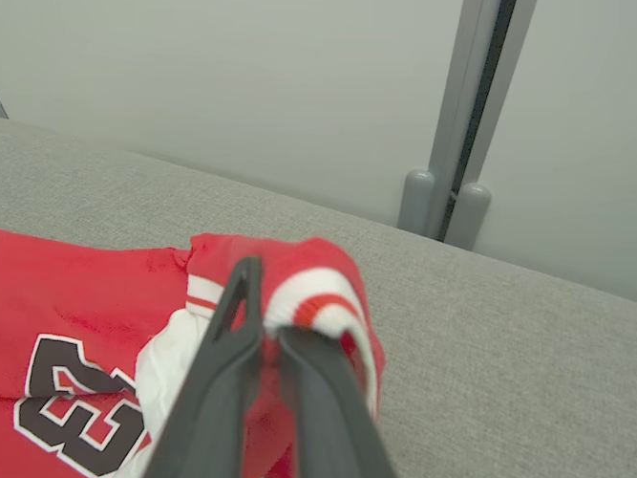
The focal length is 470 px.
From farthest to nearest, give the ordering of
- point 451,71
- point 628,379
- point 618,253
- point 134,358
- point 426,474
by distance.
point 618,253 > point 451,71 > point 628,379 > point 134,358 > point 426,474

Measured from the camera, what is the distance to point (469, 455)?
0.802 feet

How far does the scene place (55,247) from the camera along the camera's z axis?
340 mm

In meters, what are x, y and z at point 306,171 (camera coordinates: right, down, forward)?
(-0.021, -0.105, 0.732)

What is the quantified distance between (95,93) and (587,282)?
85.1 centimetres

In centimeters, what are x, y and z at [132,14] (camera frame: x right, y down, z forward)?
(-28.0, -33.8, 68.0)

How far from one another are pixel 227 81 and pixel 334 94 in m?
0.172

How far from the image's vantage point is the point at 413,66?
0.556 m

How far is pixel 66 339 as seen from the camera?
26.5 cm

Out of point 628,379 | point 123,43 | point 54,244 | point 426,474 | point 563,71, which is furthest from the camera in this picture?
point 123,43

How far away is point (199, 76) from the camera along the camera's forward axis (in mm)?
699

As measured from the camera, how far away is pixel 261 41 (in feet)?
2.029

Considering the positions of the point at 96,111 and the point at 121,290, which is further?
the point at 96,111

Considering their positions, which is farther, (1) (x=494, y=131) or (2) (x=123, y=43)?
(2) (x=123, y=43)

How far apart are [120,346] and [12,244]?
151mm

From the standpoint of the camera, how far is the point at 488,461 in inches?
9.57

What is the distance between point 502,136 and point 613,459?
39.7cm

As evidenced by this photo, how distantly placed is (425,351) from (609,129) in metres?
0.368

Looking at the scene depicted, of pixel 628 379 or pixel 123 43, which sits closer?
pixel 628 379

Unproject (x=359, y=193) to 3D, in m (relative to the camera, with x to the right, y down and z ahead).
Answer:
(0.060, -0.069, 0.716)

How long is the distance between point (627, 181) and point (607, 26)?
0.171 meters

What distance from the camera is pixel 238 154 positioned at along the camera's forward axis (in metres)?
0.772

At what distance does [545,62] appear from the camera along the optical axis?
0.496 metres
